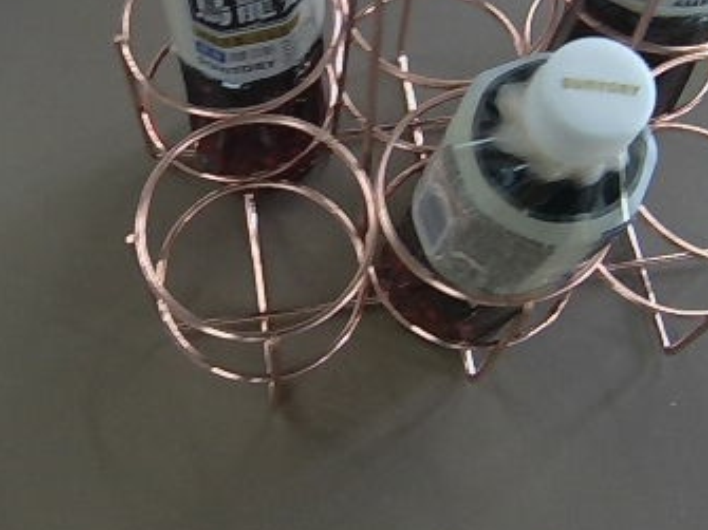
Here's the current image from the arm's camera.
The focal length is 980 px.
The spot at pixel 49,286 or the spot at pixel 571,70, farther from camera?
the spot at pixel 49,286

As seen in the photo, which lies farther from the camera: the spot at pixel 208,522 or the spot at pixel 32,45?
the spot at pixel 32,45

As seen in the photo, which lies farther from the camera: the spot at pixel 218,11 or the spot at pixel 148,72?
the spot at pixel 148,72

